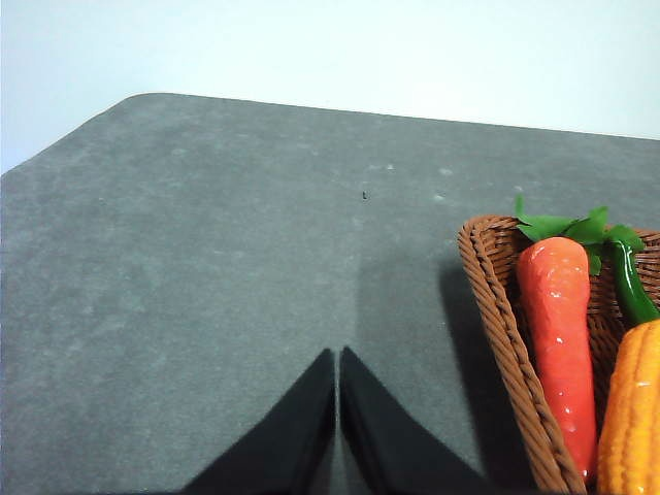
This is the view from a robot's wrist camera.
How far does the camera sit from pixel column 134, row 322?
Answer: 30.4 cm.
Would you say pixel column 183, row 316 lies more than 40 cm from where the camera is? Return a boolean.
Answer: False
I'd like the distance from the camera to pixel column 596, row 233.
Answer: 31.0 cm.
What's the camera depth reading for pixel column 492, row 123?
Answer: 72.8 cm.
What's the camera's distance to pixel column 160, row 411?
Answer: 25.0 cm.
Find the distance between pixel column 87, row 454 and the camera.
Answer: 22.6 cm.
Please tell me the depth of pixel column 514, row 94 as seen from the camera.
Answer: 70.1 cm.
